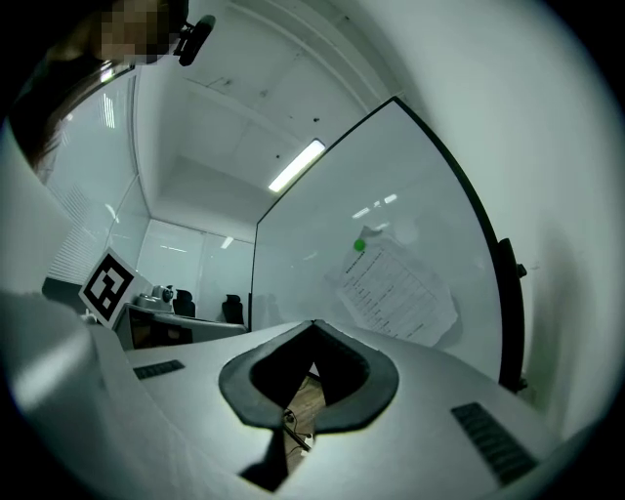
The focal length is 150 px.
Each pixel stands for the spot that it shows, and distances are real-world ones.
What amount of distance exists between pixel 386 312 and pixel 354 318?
3.48 inches

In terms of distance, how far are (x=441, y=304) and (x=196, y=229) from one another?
3.477 m

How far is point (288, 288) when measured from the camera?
2.061ft

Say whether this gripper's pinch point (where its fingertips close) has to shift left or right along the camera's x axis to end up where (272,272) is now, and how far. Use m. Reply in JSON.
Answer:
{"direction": "left", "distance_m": 0.214}

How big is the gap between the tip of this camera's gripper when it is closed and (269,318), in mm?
737

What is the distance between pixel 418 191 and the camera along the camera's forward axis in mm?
285

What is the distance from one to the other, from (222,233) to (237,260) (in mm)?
659

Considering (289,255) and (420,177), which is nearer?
(420,177)

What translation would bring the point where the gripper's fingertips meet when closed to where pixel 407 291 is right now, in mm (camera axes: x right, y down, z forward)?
(201, 36, 161)

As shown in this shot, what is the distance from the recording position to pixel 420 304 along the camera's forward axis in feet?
0.792

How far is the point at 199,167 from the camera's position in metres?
2.540

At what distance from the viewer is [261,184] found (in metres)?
3.272

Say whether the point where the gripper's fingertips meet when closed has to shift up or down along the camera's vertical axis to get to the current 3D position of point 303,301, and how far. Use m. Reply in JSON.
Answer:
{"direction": "down", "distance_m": 0.146}

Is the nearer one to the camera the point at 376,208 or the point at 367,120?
the point at 376,208

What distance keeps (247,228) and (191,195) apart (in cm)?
141.8

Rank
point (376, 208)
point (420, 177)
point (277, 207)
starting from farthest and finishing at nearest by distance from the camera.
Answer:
point (277, 207) → point (376, 208) → point (420, 177)

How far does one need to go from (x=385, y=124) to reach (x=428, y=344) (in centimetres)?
61.9

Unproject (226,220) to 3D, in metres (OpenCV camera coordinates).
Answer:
(-1.928, -0.616, 2.936)

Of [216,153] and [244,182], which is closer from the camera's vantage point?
[216,153]

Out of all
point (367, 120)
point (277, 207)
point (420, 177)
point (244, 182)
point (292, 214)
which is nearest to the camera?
point (420, 177)

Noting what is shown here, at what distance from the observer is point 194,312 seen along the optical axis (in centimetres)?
167.3

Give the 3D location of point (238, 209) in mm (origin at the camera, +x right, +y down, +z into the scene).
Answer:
(-1746, -903, 3160)

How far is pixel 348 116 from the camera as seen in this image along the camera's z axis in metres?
1.818

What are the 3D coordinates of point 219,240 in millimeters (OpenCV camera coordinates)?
(-1989, -157, 2793)

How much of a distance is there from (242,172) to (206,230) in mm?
1480

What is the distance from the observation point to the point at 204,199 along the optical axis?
2.642 metres

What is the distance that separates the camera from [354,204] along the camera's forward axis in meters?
0.432
